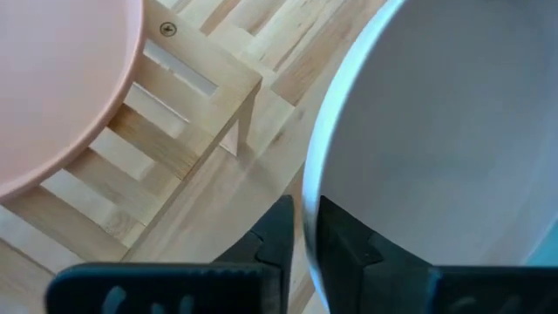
1. Check the distance from my fingertips to the peach-pink plate at [60, 87].
Roughly 13.1 centimetres.
